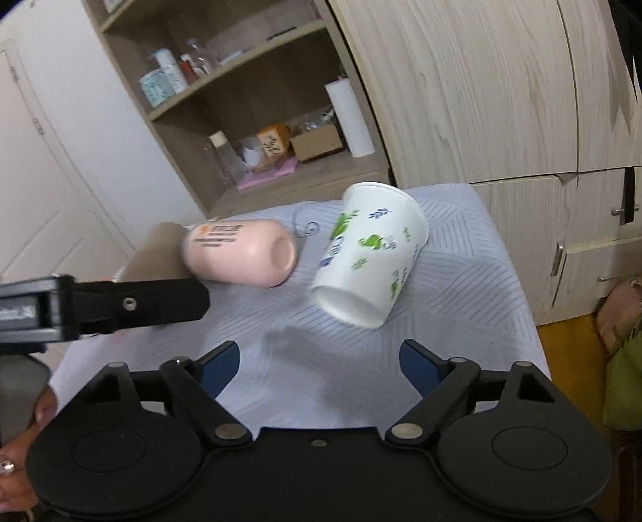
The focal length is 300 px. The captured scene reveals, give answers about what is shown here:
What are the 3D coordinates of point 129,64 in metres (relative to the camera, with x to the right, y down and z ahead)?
(-0.472, -0.533, 0.486)

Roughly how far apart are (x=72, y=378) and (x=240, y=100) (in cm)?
83.8

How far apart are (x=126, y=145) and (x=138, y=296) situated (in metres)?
1.335

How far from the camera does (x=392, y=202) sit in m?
0.189

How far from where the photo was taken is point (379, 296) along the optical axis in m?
0.176

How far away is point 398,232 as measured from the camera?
0.605 ft

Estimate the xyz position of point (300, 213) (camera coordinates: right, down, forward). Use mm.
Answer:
(-20, -71, 325)

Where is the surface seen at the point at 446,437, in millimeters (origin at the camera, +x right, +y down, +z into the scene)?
(27, 33, 52)

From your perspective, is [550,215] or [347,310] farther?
[550,215]

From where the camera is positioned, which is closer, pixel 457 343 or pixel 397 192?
pixel 457 343

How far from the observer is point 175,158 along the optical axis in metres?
0.660

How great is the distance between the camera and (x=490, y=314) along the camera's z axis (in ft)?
0.552

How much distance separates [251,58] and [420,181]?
41.9 cm

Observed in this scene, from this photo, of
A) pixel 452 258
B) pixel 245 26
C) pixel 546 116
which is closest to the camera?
pixel 452 258

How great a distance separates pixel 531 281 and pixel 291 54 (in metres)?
0.879

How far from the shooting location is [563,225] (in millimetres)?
494

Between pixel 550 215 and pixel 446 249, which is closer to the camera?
pixel 446 249

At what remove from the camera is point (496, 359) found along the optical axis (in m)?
0.147

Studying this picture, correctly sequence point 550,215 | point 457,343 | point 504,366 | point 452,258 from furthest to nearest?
point 550,215
point 452,258
point 457,343
point 504,366

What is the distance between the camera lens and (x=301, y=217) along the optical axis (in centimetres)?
32.3

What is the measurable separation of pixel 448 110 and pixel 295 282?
0.402m

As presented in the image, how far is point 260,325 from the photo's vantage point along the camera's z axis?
0.788 ft

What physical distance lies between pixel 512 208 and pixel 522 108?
211 mm
